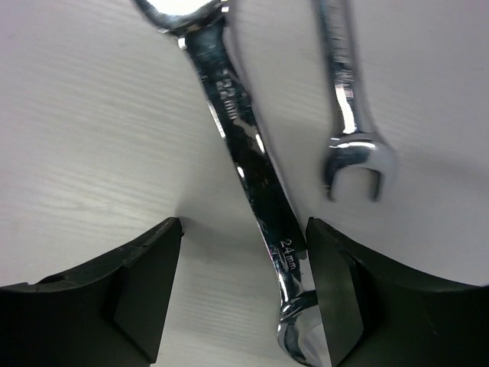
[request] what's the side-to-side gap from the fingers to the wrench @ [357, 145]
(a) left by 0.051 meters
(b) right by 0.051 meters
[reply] (b) right by 0.051 meters
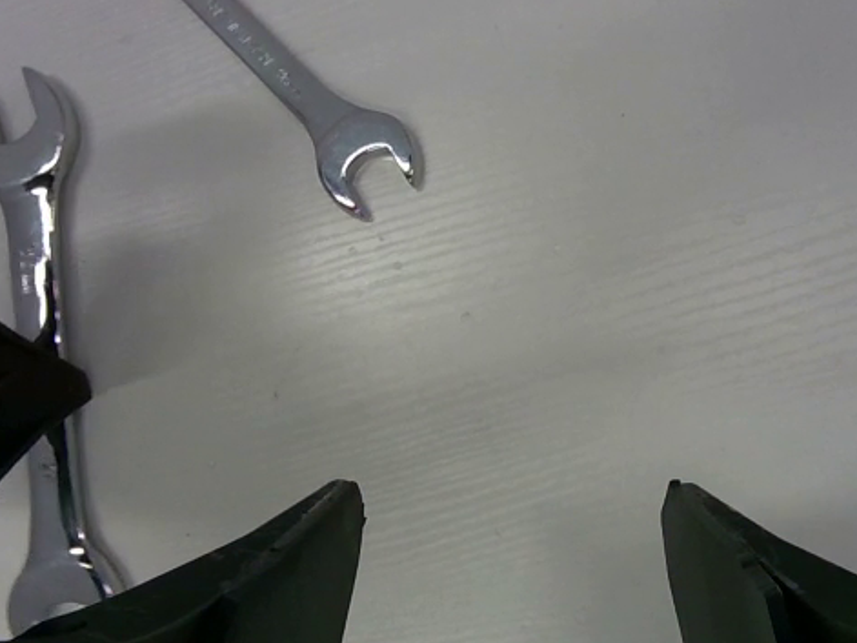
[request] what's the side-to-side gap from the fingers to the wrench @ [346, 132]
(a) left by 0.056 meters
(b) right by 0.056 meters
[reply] (a) left by 0.056 meters
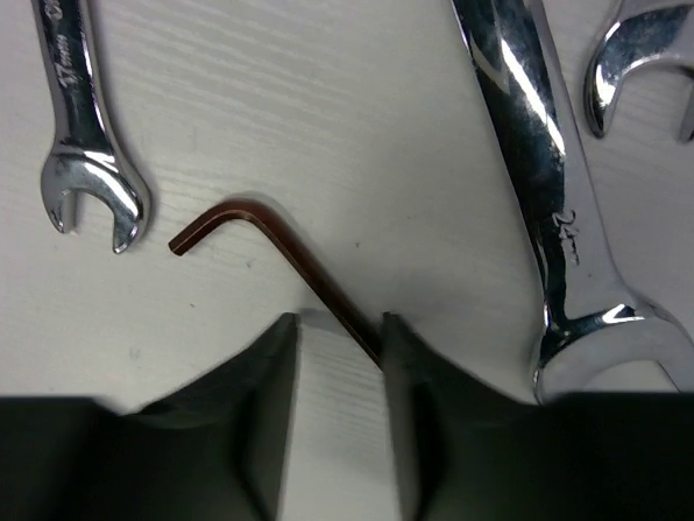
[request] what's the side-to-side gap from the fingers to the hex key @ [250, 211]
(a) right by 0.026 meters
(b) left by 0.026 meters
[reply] (b) left by 0.026 meters
